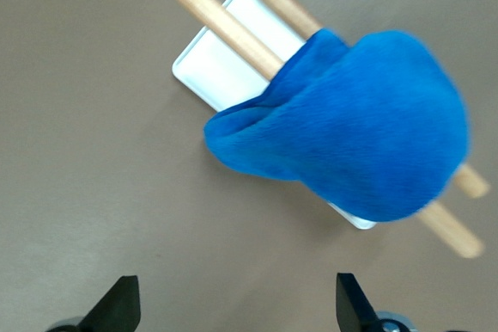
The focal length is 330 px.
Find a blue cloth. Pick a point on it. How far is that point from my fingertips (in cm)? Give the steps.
Where the fingertips would meet: pixel (239, 281), depth: about 16.4 cm
Blue cloth: pixel (363, 121), depth: about 17.8 cm
Ahead = object depth - fingertip depth = 17.8 - 16.4 = 1.4 cm
Right of the fingertips: about 6.6 cm
Down from the fingertips: about -8.0 cm
Straight-line distance = sqrt(ahead^2 + right^2 + down^2) = sqrt(1.4^2 + 6.6^2 + (-8.0)^2) = 10.5 cm
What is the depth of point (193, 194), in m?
0.314
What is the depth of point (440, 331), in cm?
34.0
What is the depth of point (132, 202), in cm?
31.0
